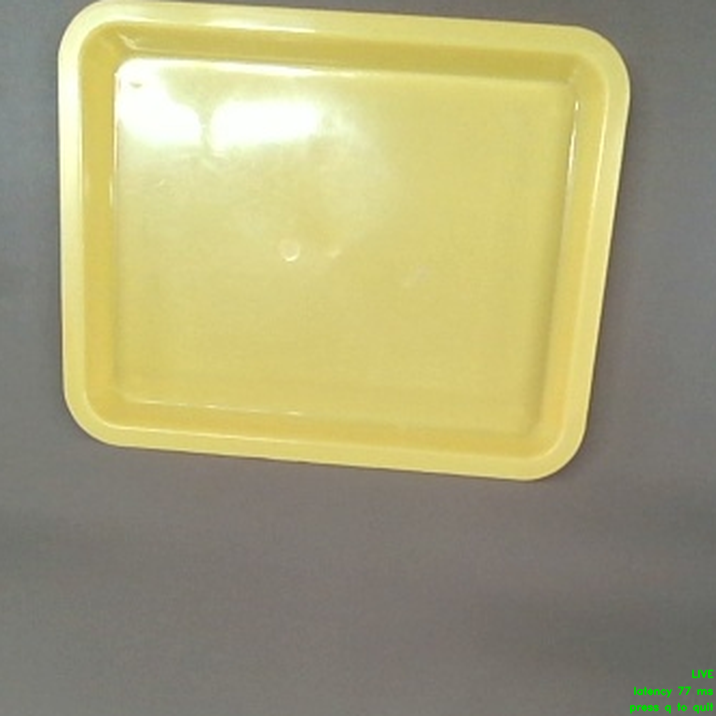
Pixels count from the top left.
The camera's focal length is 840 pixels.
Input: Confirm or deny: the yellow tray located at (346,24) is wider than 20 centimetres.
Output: Yes.
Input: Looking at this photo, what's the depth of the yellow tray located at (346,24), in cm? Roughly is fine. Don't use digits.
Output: Forty-eight centimetres.
